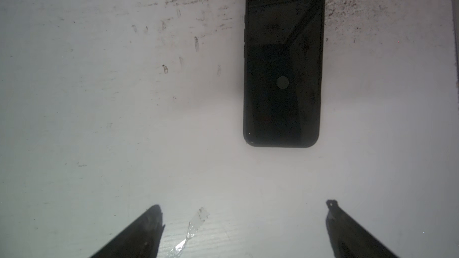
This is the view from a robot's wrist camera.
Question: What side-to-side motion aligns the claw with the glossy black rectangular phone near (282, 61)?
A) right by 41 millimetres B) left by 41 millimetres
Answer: A

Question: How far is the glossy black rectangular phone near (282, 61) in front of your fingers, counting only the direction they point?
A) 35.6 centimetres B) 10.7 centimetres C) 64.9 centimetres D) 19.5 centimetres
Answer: B

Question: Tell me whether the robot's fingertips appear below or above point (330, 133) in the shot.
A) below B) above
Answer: A

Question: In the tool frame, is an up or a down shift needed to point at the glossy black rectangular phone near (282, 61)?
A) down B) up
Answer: B

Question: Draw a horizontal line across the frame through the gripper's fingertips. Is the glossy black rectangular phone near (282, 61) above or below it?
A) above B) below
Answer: A

